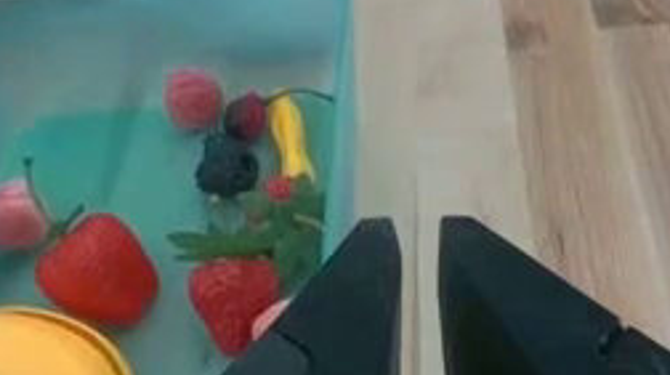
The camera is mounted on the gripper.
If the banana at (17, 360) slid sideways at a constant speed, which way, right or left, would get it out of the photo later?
right
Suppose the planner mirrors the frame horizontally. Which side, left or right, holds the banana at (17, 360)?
right
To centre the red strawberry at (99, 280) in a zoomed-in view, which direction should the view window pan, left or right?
left
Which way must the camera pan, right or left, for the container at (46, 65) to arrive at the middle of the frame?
left
